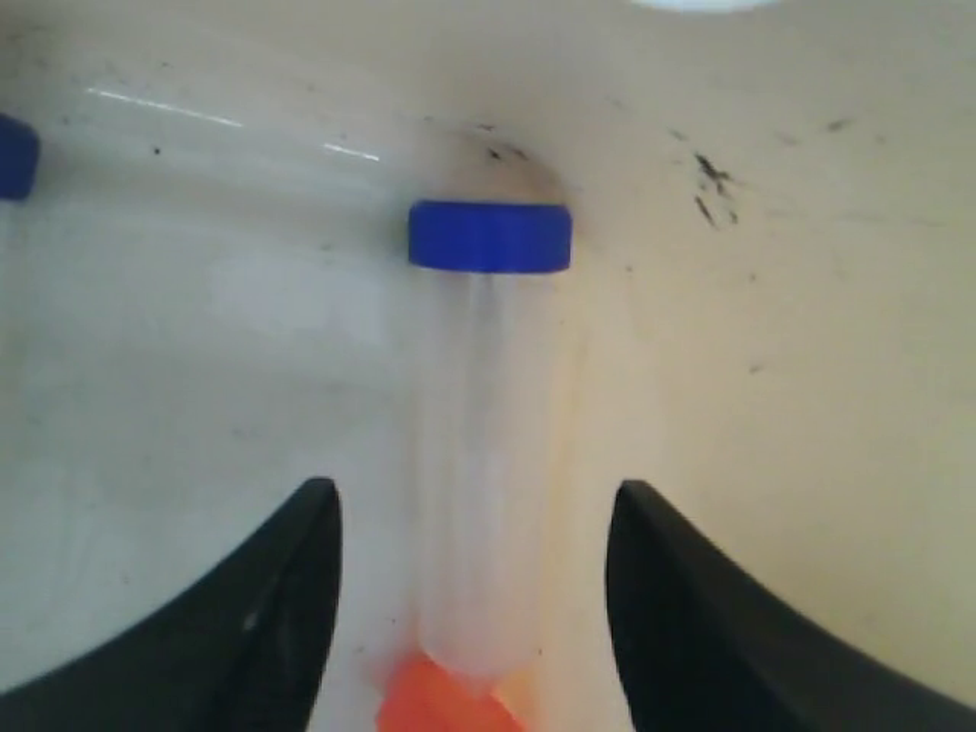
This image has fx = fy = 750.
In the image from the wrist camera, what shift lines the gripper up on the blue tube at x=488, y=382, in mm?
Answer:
Right by 2 mm, up by 1 mm
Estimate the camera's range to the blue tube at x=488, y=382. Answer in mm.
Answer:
~175 mm
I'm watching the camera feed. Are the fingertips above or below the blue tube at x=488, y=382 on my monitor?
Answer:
Below
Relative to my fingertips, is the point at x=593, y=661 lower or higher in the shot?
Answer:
Lower
